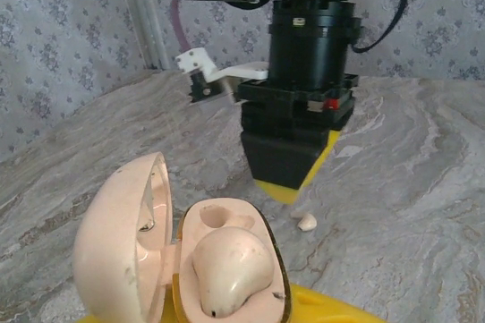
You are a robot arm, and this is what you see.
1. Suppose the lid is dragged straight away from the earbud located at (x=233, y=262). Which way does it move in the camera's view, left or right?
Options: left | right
left
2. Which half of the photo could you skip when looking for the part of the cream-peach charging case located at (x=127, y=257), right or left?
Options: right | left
right
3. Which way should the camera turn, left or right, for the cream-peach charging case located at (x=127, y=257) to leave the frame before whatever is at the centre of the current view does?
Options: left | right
right
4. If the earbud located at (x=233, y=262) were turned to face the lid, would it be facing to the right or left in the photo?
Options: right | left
left
